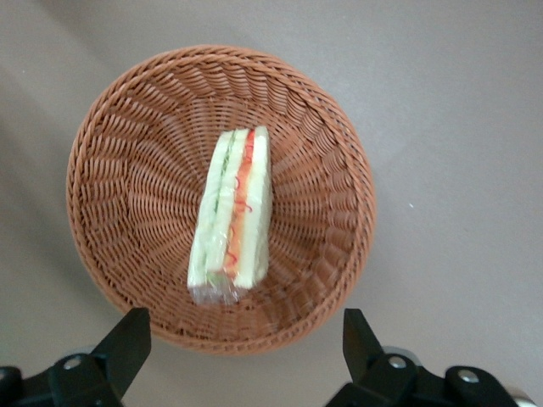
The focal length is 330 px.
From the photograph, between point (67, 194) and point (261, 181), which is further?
point (67, 194)

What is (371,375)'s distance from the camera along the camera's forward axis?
0.098 meters

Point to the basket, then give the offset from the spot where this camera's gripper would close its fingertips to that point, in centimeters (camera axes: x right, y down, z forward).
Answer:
[153, 127], offset (-11.2, -13.5, 17.4)

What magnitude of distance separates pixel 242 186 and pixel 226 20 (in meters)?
0.175

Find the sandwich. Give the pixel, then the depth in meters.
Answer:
[232,215], 0.253 meters

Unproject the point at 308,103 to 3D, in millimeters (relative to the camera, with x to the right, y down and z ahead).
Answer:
(29, -87, 273)

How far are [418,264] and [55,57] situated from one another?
443mm

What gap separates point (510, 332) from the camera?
357 millimetres

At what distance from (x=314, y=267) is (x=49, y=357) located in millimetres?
371

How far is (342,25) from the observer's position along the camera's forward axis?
1.016 feet

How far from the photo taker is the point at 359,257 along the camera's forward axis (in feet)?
0.976

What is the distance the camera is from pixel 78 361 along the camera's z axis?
0.105 m

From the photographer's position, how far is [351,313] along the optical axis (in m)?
0.138

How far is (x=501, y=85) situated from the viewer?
30.6cm

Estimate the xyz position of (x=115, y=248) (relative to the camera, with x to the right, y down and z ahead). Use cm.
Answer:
(-16.8, 4.3, 34.9)

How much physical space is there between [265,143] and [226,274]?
119 mm

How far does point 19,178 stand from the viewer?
37.8 centimetres

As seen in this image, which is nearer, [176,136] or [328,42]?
[328,42]

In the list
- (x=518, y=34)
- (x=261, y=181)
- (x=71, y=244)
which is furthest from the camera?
(x=71, y=244)
